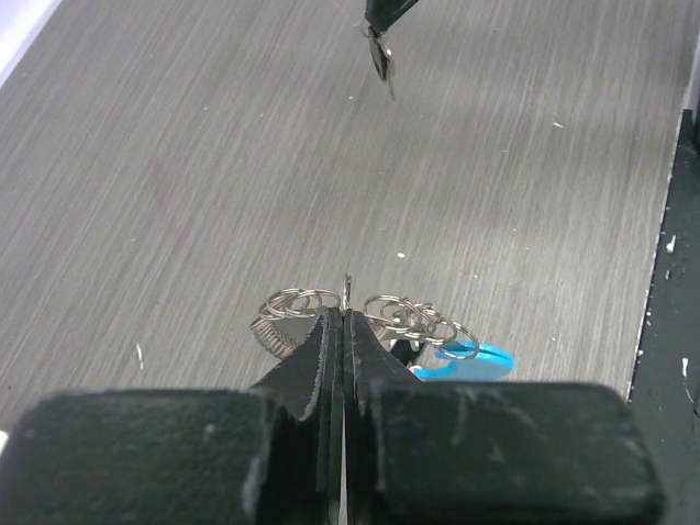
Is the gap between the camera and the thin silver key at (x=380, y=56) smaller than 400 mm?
yes

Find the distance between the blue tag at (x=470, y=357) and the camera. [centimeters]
From the viewpoint of this photo, the blue tag at (x=470, y=357) is 17.1 cm away.

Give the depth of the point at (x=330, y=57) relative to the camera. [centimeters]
The distance between the lens and the point at (x=330, y=57) is 44.5 cm.

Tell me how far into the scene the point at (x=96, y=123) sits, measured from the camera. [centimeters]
The point at (x=96, y=123) has a depth from the camera of 45.9 cm.

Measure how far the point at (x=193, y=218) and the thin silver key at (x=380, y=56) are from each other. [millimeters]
From the point at (x=193, y=218) to the thin silver key at (x=380, y=56) it is 242 mm.

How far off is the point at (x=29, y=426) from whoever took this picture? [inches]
In camera coordinates, the point at (x=29, y=426) has a depth of 1.3 in.

